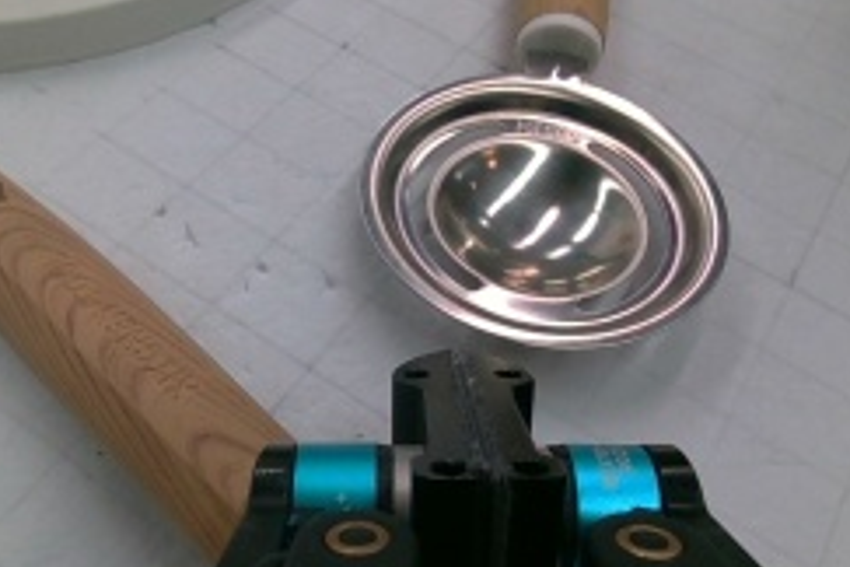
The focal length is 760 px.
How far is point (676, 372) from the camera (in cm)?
15.1
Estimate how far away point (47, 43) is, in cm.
17.2
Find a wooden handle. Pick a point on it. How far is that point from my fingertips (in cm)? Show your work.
Where the fingertips would meet: pixel (446, 430), depth ≈ 11.4 cm
Wooden handle: pixel (183, 425), depth ≈ 11.5 cm
Ahead = object depth - fingertip depth = 11.5 - 11.4 = 0.1 cm
Right of the fingertips ≈ -4.0 cm
Down from the fingertips ≈ -0.1 cm
Straight-line distance = sqrt(ahead^2 + right^2 + down^2) = sqrt(0.1^2 + (-4.0)^2 + (-0.1)^2) = 4.0 cm
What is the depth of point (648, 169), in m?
0.161
